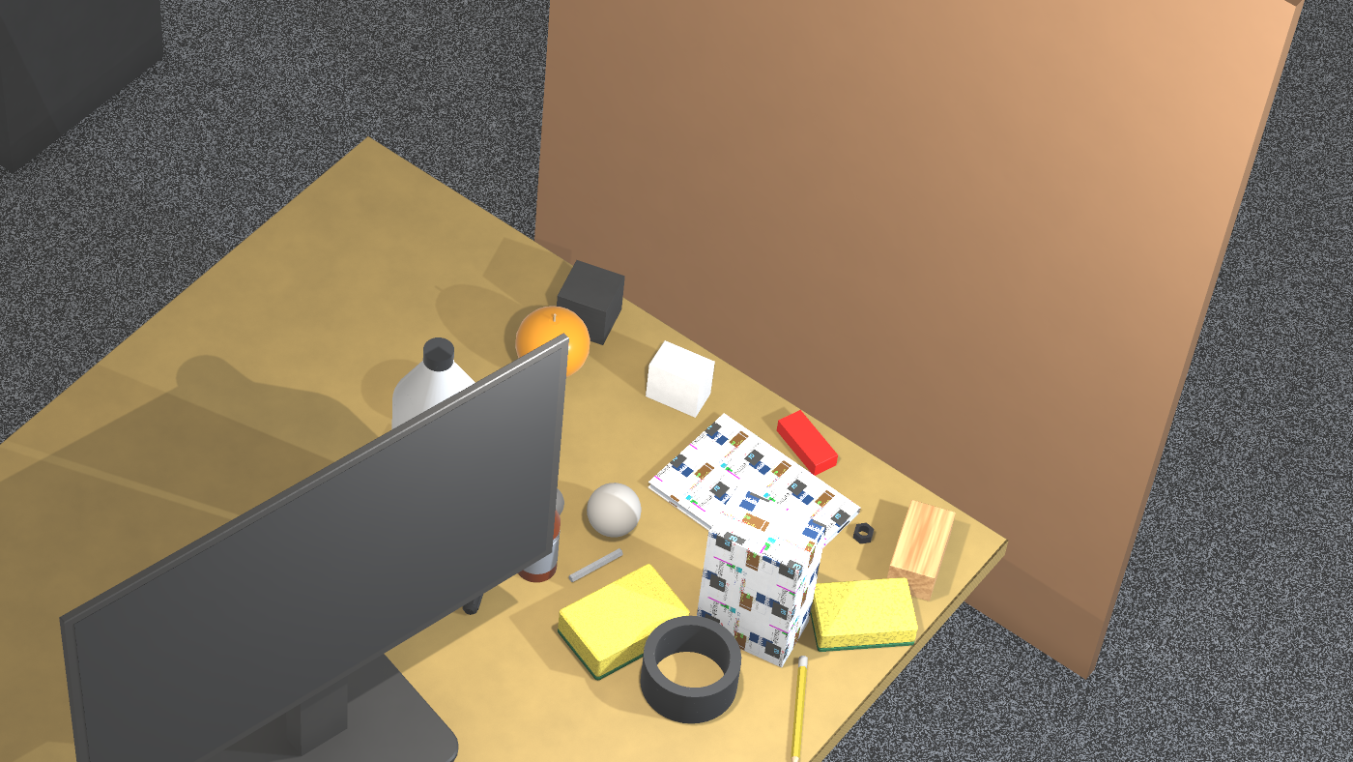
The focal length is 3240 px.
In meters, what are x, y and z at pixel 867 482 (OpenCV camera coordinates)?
(0.204, 0.108, 3.469)

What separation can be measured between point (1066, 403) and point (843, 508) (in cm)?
48.9

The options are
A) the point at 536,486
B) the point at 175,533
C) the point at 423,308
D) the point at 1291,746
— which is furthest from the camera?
the point at 1291,746

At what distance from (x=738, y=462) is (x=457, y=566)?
449 mm

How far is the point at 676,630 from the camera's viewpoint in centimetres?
327.7

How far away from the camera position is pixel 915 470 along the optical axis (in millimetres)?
4084

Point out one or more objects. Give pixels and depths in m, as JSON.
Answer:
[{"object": "sponge", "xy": [618, 620], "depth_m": 3.283}]

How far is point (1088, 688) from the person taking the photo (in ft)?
13.52

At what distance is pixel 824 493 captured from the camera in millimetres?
3441

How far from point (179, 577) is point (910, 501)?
90.6 cm

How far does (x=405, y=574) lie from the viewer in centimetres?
306.1

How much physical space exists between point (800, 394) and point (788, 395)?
24 mm

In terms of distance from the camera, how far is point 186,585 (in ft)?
9.24

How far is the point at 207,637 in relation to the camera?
289.9 centimetres

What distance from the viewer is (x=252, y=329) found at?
11.603 ft

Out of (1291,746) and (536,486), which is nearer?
(536,486)

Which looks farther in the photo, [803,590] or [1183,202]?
[1183,202]

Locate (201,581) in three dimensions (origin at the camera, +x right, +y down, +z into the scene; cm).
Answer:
(-41.4, 17.5, 283.0)
